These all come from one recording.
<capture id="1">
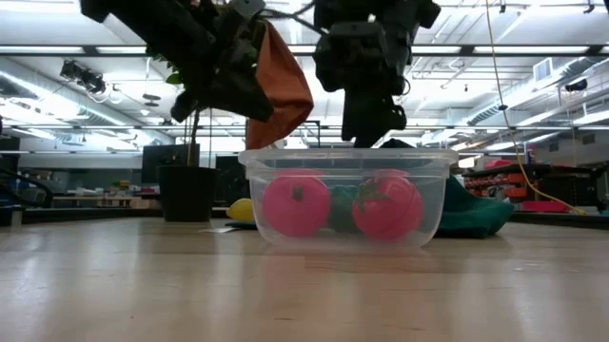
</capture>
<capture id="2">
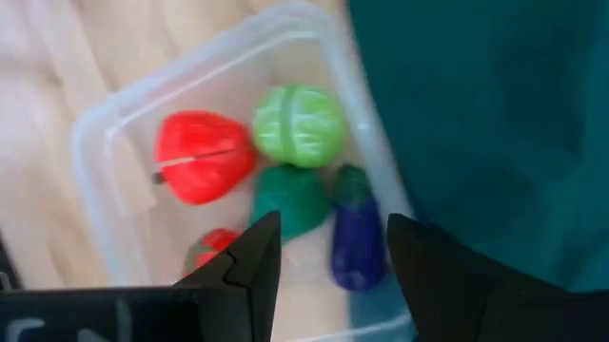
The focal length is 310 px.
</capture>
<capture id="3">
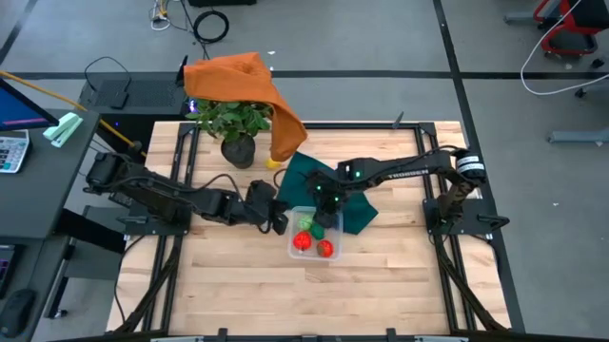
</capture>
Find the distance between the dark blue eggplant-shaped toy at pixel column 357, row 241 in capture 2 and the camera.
around 6.9 inches

